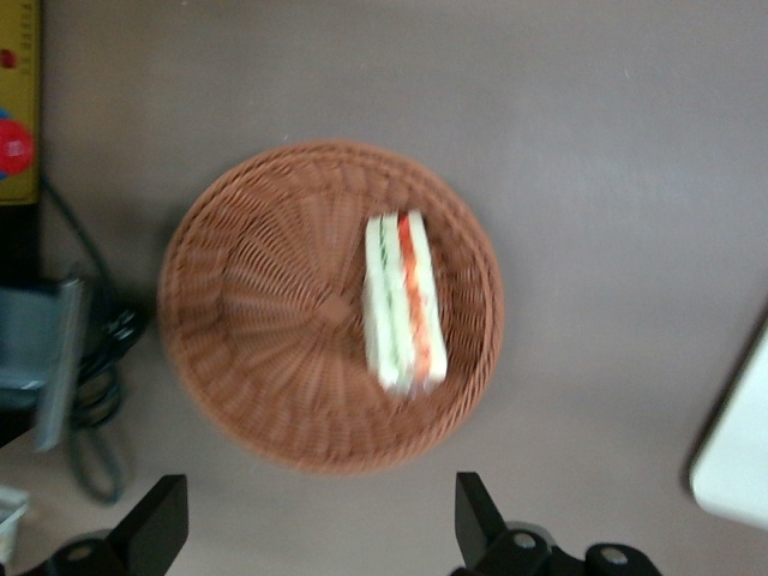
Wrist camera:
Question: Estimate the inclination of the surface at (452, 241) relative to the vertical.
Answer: around 32°

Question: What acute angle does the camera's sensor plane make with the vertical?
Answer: around 78°

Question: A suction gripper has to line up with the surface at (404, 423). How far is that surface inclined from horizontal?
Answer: around 52°

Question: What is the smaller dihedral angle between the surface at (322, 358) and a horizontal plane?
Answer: around 2°

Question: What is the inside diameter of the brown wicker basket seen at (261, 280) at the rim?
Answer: around 10.8 in

